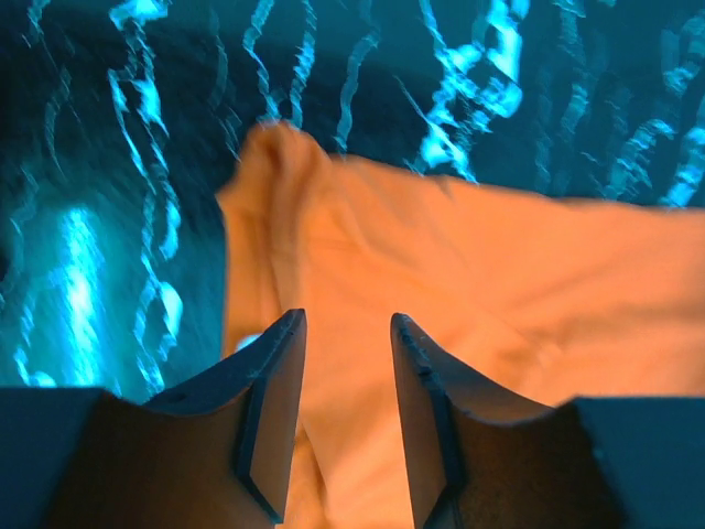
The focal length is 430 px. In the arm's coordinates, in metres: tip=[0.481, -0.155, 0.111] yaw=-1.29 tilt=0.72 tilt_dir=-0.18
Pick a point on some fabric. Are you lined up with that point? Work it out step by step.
Fabric: pixel (564, 298)
Going straight down, the gripper lands at: (293, 270)
Error right in the picture: about 0.203 m
Error up in the picture: about -0.039 m
Picture right, in the arm's axes = (cos(yaw), sin(yaw)) = (cos(-1.29), sin(-1.29)) = (0.277, -0.961)
Picture up, in the arm's axes = (-sin(yaw), cos(yaw)) = (0.961, 0.277)
Move = error right * picture right + error up * picture up = 0.203 * (0.277, -0.961) + (-0.039) * (0.961, 0.277) = (0.019, -0.206) m
New position = tip + move = (0.481, -0.155) + (0.019, -0.206) = (0.500, -0.361) m
Distance to move = sqrt(0.019^2 + (-0.206)^2) = 0.207 m
Lined up (within 0.02 m)? 0.207 >= 0.02, so no
